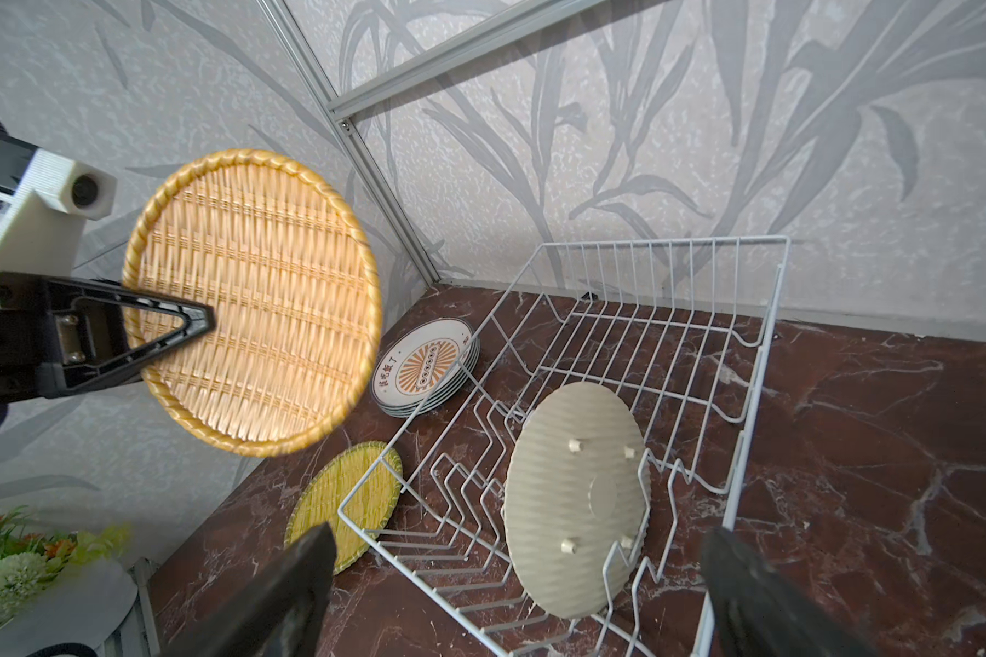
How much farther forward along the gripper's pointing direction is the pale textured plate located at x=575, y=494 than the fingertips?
15.1 cm

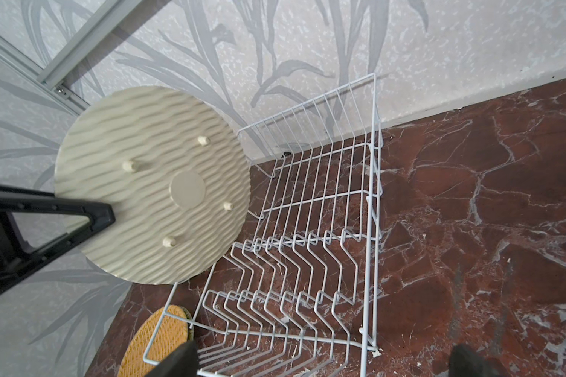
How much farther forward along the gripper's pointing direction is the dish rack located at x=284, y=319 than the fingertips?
23.7 cm

